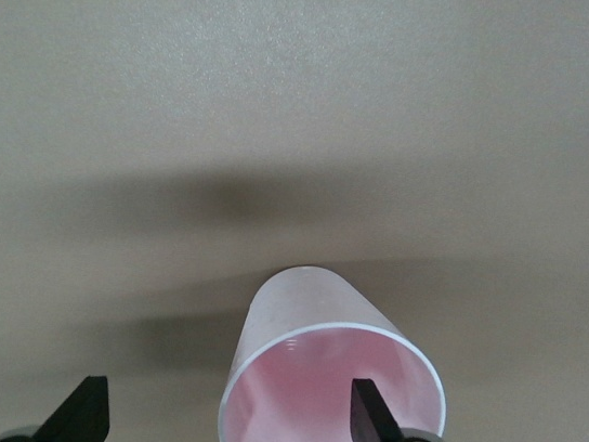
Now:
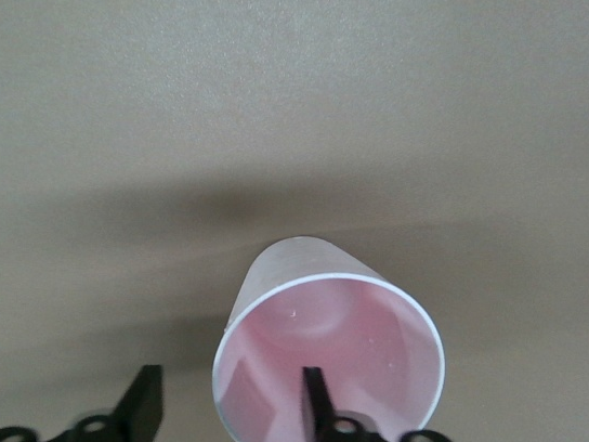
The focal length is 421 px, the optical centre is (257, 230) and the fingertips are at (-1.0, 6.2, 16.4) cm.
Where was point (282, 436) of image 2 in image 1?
out of view
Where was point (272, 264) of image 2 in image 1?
[280, 301]
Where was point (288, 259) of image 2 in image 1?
[296, 297]
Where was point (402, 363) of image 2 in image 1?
[401, 404]
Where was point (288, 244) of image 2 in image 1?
[295, 276]
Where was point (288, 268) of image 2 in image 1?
[297, 309]
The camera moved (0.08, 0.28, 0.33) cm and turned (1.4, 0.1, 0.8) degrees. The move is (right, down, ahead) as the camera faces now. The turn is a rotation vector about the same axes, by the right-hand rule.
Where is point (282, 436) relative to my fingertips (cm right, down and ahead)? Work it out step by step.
Match in image 1: out of view, so can't triangulate
Estimated depth ≈ 15.3 cm
Right of the camera = (x − centre x) × depth / focal length = (282 − 257) × 15.3 / 421 = 0.9 cm
Down from the camera = (y − centre y) × depth / focal length = (436 − 230) × 15.3 / 421 = 7.5 cm
Offset = (right, down, depth) − fingertips = (0.9, 7.5, 15.3) − (-1.0, 6.2, 16.4) = (1.9, 1.3, -1.1) cm
Is that point where the fingertips would close? maybe
